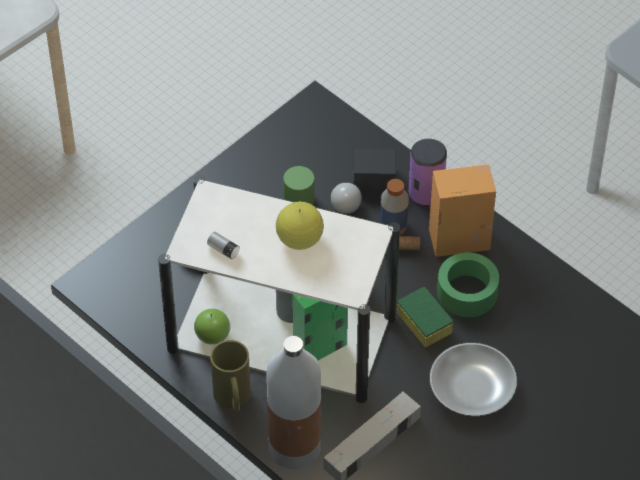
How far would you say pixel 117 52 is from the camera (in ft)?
16.607

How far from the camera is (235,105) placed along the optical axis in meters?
4.961

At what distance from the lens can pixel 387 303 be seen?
371.4 cm

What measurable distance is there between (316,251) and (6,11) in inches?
50.96

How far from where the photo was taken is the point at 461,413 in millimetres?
3611

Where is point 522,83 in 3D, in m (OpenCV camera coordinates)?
(0.478, -0.370, 5.003)

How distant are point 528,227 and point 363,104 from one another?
1.689 feet

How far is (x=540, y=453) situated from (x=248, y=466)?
93.7 cm

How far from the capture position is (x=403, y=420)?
3.592m

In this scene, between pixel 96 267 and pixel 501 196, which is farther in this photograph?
pixel 501 196

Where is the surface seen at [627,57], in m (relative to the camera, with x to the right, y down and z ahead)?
(0.644, -0.382, 4.436)

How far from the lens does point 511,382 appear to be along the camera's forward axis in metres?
3.659

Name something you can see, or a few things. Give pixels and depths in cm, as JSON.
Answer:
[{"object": "mug", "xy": [230, 374], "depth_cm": 356.6}, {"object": "can", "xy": [424, 167], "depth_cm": 382.9}]

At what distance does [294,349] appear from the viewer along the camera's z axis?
3.350m

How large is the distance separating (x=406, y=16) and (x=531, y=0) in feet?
1.020

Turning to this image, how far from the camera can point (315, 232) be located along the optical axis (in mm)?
3481

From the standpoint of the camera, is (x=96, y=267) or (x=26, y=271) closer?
(x=96, y=267)

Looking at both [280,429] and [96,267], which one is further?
[96,267]
